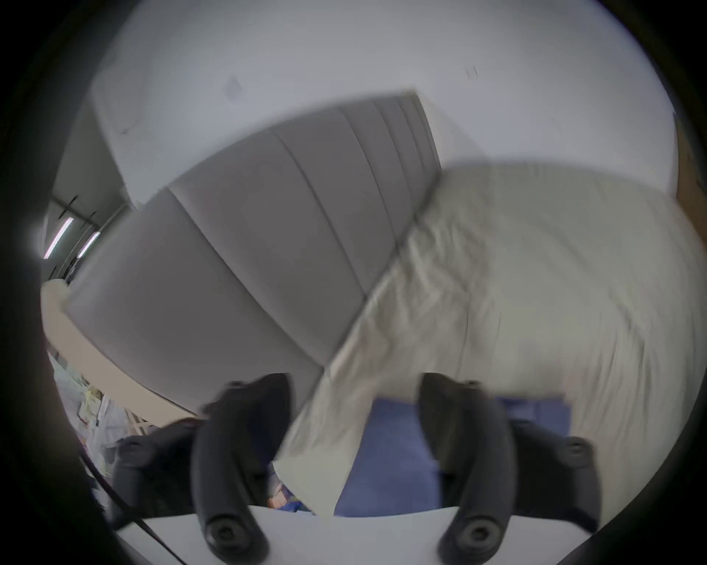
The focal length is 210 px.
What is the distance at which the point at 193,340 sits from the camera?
172 mm

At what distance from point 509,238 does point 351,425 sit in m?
0.48

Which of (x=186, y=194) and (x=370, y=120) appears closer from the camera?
(x=186, y=194)

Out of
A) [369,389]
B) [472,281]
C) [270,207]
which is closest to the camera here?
[270,207]

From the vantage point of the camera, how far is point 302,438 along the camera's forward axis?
26.2cm

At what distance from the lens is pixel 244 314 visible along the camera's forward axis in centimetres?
22.2

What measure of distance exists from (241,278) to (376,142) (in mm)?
392

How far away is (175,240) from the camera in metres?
0.15

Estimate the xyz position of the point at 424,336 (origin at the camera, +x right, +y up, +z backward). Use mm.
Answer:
(114, -87, -321)

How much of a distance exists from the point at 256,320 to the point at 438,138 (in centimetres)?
102.3

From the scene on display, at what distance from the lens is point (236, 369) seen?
21.4 cm

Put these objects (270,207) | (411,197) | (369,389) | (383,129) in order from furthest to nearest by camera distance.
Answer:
(411,197) → (383,129) → (369,389) → (270,207)

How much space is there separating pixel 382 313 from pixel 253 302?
24.1 cm

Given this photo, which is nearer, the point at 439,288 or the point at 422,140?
the point at 439,288

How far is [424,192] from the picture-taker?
611 mm

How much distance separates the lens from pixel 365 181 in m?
0.37

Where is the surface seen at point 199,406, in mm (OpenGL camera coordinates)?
(-179, -144, -171)

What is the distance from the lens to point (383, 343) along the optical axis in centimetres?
34.5

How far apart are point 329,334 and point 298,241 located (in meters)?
0.16

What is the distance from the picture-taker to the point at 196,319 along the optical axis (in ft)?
0.57

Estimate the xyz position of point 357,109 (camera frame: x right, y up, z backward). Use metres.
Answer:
(0.008, 0.364, -0.338)

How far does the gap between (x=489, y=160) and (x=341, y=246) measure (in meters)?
0.88

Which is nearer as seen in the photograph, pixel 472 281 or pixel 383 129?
pixel 472 281
